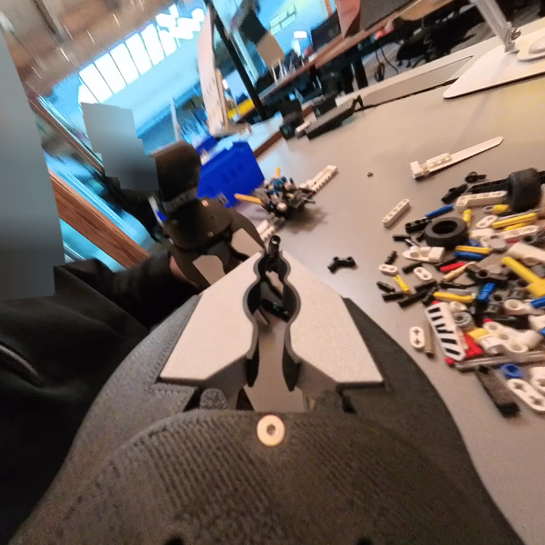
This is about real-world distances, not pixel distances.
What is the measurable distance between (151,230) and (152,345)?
8.231ft

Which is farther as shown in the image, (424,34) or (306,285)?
(424,34)

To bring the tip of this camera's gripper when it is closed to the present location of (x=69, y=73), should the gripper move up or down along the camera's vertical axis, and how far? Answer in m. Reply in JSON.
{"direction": "up", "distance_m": 3.775}

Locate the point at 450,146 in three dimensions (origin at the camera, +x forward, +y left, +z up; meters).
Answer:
(0.290, -0.226, 0.160)

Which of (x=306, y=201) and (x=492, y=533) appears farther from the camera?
(x=306, y=201)

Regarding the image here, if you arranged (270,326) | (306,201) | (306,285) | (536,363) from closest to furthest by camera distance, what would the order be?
(306,285), (536,363), (270,326), (306,201)

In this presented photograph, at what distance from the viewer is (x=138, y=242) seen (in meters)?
4.01

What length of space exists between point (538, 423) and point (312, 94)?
11.532ft

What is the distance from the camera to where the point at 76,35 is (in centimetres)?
422.0

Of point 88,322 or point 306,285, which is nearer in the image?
point 306,285

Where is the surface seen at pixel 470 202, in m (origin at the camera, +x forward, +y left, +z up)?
(0.209, -0.181, 0.064)

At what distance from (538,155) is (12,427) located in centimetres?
49.6

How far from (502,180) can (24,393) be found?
0.45 metres

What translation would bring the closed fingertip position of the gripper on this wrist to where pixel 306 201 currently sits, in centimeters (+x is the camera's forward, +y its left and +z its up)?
(18.4, -5.0, 9.0)

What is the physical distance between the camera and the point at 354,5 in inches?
64.17

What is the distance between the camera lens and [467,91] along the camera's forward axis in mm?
352

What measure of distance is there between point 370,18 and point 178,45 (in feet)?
21.55

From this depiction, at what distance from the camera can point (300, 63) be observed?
219.1 cm

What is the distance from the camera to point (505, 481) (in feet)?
0.34

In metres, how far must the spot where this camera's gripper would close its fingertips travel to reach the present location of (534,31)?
0.63

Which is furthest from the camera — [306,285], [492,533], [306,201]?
[306,201]

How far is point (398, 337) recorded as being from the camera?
0.17 m

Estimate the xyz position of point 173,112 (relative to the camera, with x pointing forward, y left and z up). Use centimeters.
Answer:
(209.0, 90.9, 146.2)

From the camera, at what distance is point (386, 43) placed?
1539 mm

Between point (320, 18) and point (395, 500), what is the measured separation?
7.50 metres

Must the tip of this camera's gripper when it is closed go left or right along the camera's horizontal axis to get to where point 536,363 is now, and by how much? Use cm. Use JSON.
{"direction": "right", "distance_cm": 14.1}

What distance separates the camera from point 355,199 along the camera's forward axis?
12.66 inches
